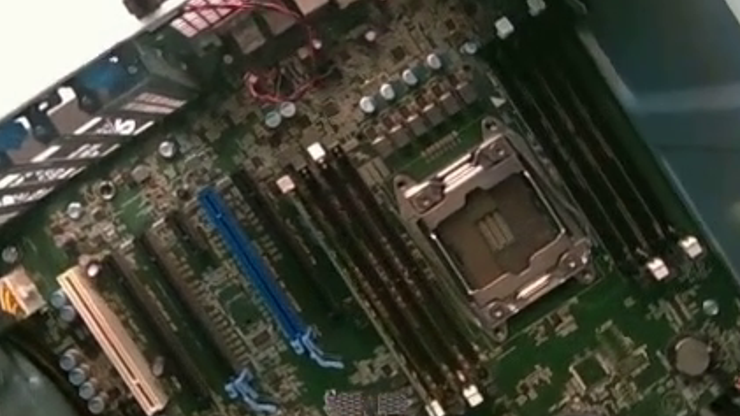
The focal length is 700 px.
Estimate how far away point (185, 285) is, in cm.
36.1
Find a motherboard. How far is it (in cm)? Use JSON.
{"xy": [405, 197], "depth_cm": 36.4}
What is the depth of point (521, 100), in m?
0.364
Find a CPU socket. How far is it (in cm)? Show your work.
Pixel: (496, 218)
Endpoints: (455, 160), (543, 293)
Span in the image = sqrt((543 - 455)^2 + (293 - 160)^2) = 159 px
Physical span ≈ 8.4 cm
Distance = focal length * physical span / span in the image = 700 * 8.4 / 159 = 37.0 cm
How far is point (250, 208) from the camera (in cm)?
35.6
